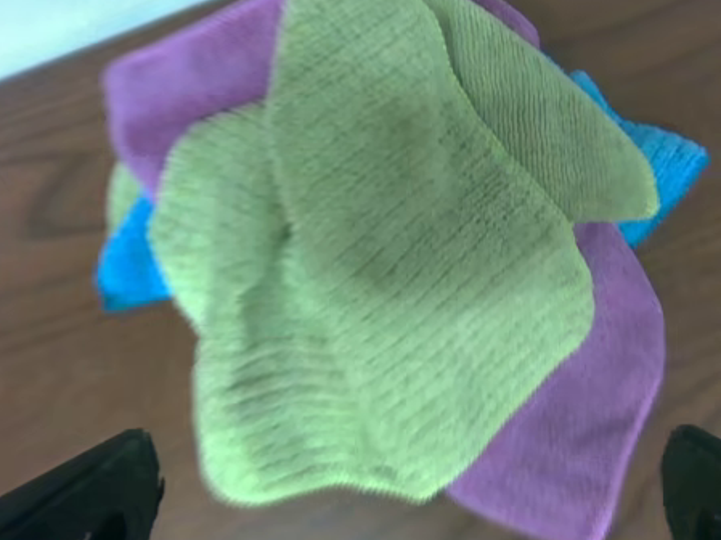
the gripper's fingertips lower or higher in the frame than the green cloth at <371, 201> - lower
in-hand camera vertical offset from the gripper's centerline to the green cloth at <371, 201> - up: 0.02 m
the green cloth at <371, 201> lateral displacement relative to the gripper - left: 0.01 m
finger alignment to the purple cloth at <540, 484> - right: 0.06 m and down: 0.09 m
